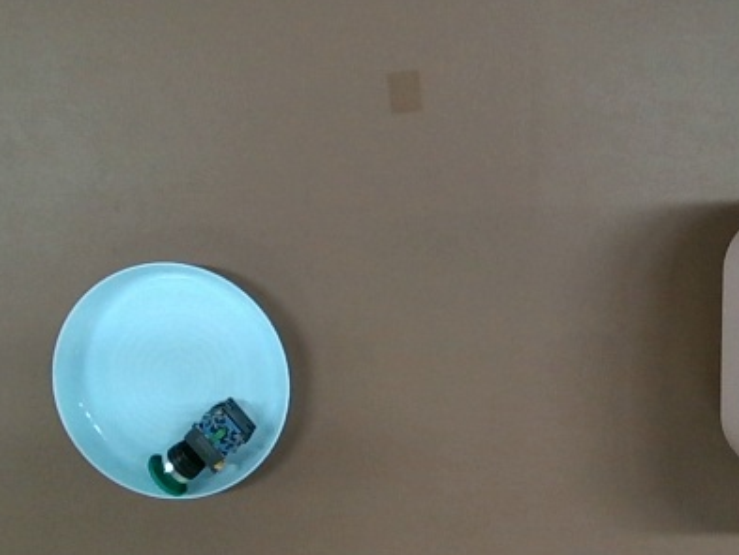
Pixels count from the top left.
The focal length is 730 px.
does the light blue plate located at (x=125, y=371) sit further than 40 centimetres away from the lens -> Yes
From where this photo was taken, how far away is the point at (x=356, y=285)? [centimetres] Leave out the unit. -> 55.9
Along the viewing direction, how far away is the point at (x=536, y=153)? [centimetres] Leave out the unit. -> 53.5
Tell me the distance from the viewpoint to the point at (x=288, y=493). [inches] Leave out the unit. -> 22.9
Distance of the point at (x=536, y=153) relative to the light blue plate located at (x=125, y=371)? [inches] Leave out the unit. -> 14.2
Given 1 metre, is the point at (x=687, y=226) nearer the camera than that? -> Yes
